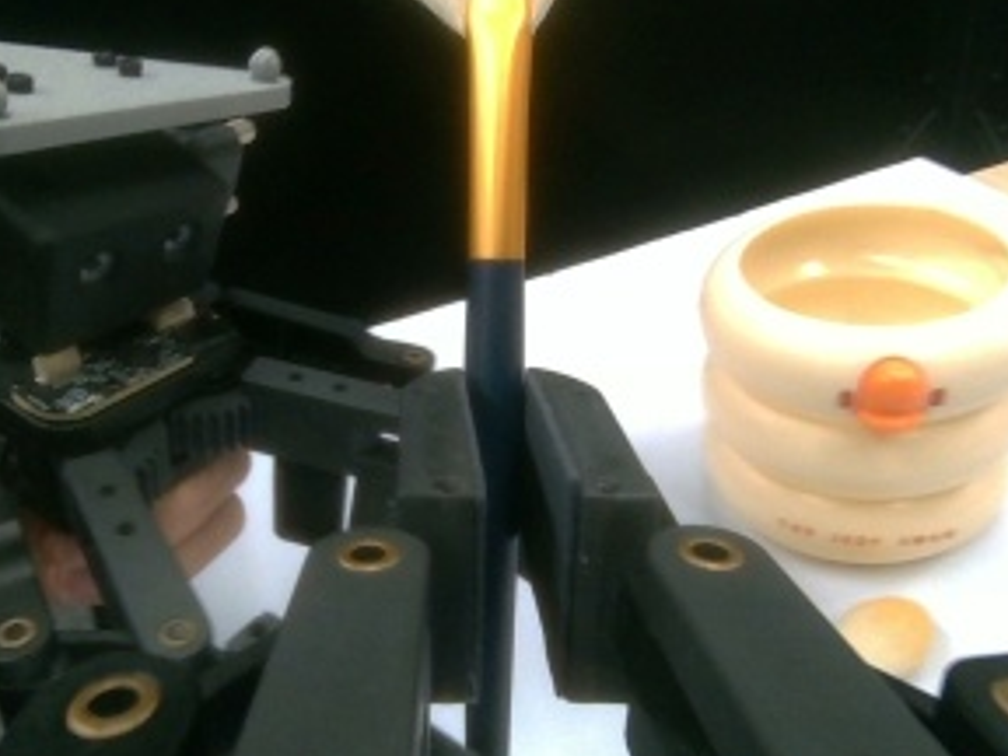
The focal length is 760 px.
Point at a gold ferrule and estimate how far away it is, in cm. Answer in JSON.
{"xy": [498, 15], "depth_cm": 8.5}
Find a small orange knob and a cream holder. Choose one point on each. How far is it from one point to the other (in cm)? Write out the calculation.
Small orange knob: pixel (894, 393), depth ≈ 21.0 cm
Cream holder: pixel (880, 442), depth ≈ 22.9 cm
Difference across the image ≈ 1.7 cm
Depth difference = 22.9 - 21.0 = 1.9 cm
Total distance = √(difference across the image² + depth difference²) = √(1.7² + 1.9²) = 2.5 cm
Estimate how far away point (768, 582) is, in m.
0.061
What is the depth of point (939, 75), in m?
1.129
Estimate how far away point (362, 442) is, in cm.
16.4
